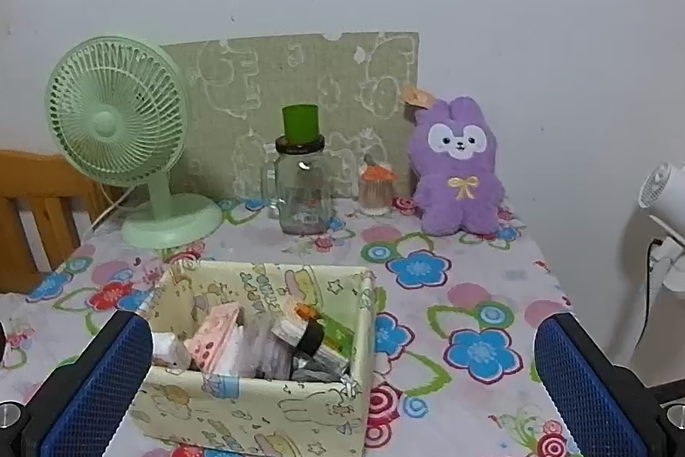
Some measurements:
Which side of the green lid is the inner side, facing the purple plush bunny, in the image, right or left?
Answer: right
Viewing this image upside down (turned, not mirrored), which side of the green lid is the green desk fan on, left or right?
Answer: right
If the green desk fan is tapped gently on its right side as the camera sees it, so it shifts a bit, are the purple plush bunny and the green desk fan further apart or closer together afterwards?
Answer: further apart
